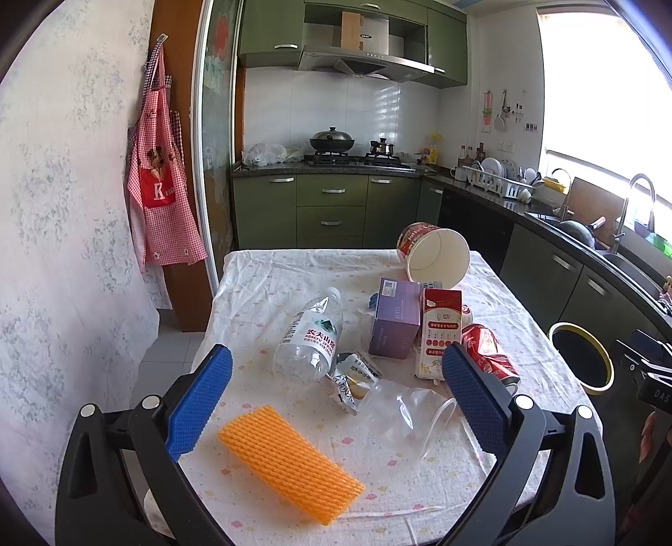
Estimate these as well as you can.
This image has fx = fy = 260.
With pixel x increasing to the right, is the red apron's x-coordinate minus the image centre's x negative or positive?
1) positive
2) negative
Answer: 2
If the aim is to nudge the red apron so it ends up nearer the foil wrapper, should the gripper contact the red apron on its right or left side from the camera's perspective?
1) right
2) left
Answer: 2
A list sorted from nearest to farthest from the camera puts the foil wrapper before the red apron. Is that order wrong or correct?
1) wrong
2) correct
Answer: 2
